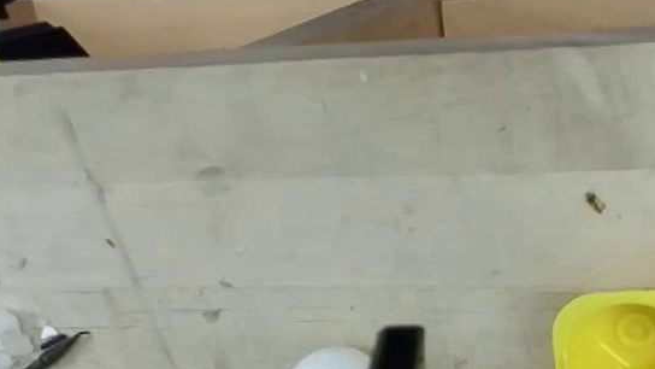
Tell me the distance between the spot at pixel (143, 147) and the spot at pixel (316, 5). [cm] A rough figure will do. Say it as you would aloud.
Answer: eighty-five centimetres
What is the Euclidean distance between the spot at pixel (552, 252) and the spot at pixel (31, 341)? [cm] A rough figure will do. Say it as you would aloud.
Answer: twenty-four centimetres
How far off is the spot at pixel (316, 5) from whoever took this picture? [cm] A rough figure will do. Say it as you would aloud.
Answer: one hundred nineteen centimetres
Can you tell me which is farther away, the spot at pixel (78, 353) or the spot at pixel (487, 22)?
Answer: the spot at pixel (487, 22)
Which one is closer to the lens, the spot at pixel (552, 252) or the spot at pixel (31, 341), in this image?
Answer: the spot at pixel (552, 252)
